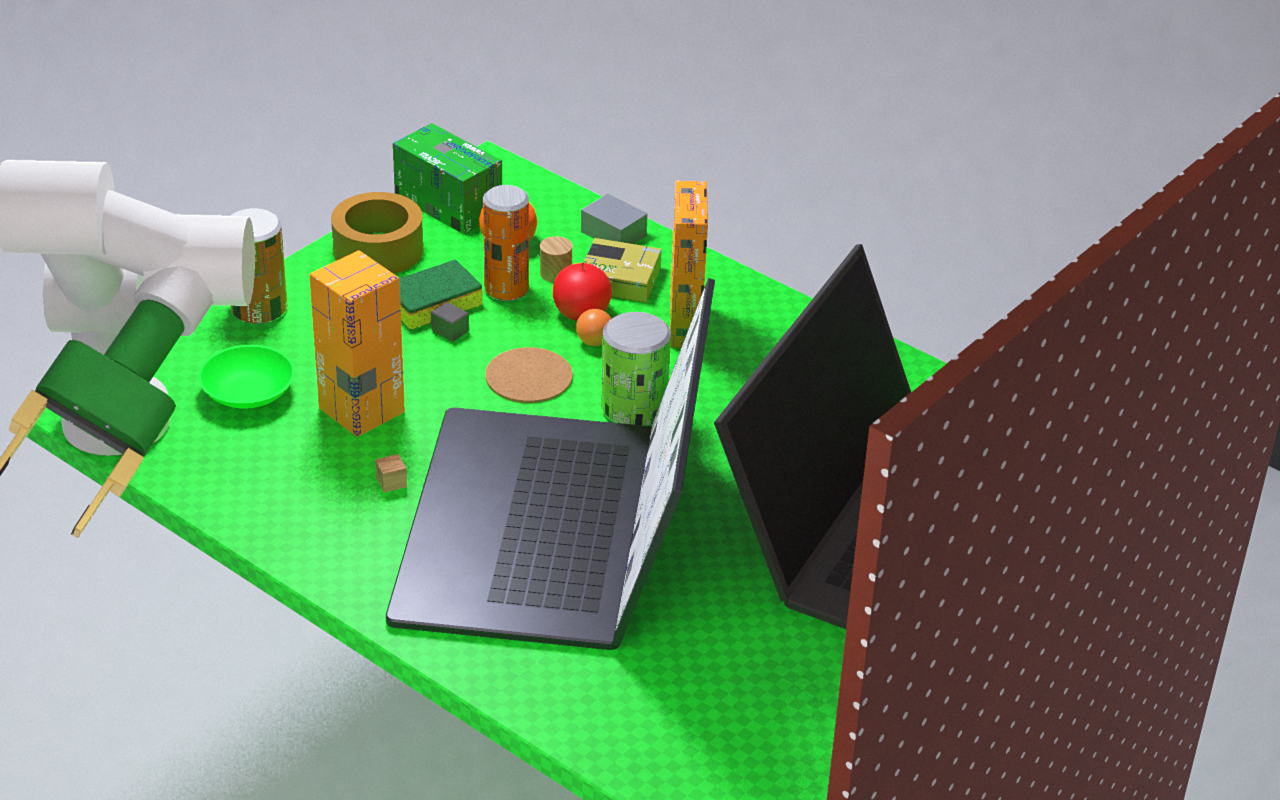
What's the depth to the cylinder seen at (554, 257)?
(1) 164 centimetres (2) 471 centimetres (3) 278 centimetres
(3)

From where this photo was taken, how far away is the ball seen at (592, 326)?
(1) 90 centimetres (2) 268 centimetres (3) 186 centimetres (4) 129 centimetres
(2)

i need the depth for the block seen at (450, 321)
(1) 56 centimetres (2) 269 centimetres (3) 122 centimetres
(2)

